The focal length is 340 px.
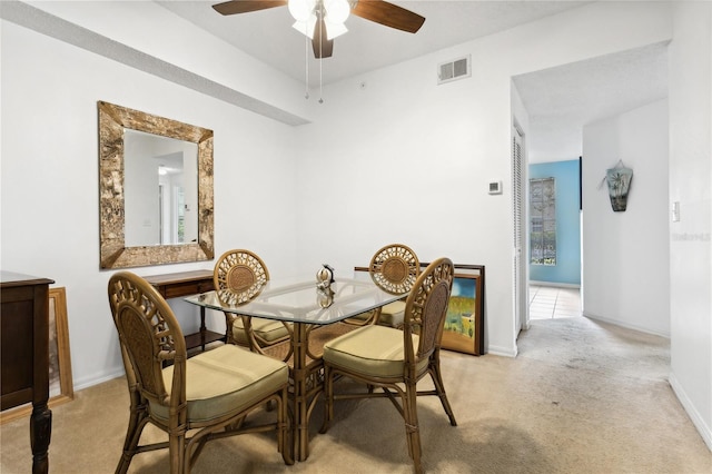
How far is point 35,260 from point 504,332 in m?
3.65

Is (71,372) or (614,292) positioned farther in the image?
(614,292)

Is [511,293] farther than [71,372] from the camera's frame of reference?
Yes

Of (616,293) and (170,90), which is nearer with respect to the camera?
(170,90)

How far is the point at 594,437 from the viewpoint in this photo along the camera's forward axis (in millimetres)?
1868

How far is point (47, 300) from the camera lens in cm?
143

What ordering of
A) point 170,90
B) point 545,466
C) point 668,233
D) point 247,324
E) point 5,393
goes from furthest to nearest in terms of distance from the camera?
point 668,233 > point 170,90 > point 247,324 > point 545,466 > point 5,393

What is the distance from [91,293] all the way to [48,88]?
4.79 feet

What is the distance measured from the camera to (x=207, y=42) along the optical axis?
120 inches

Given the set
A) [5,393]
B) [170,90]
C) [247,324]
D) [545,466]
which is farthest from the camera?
[170,90]

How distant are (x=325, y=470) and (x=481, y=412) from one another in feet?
3.46

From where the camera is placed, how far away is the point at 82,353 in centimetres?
252

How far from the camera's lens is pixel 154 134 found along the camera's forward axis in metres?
2.92

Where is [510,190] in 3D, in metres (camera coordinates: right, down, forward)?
(1.37, -0.41, 3.04)

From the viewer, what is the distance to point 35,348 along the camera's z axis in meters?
1.40

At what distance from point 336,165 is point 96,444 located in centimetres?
322

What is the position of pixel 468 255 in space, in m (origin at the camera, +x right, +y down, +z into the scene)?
(1.08, 0.17, 3.26)

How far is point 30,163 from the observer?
2262mm

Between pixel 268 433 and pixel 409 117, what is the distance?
3050mm

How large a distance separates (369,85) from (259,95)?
1203mm

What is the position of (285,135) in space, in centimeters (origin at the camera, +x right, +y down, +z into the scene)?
(-89, -128, 429)

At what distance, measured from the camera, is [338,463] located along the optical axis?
1673 millimetres

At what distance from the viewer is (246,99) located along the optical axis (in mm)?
3529
